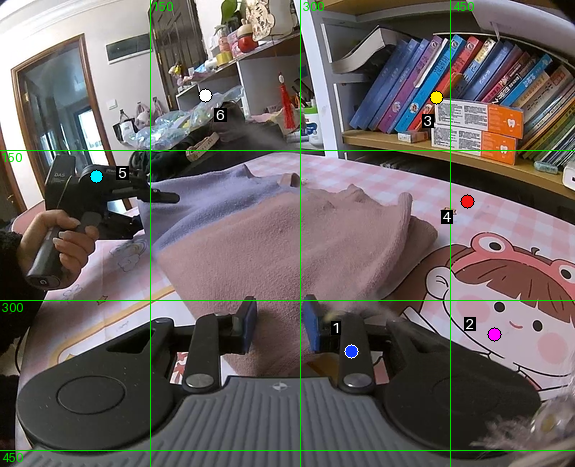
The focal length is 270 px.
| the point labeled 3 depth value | 355mm |
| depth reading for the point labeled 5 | 260mm |
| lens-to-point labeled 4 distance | 274mm |
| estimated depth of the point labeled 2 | 125mm |
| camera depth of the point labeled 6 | 1048mm |
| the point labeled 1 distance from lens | 68mm |
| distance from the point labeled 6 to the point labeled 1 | 1240mm |
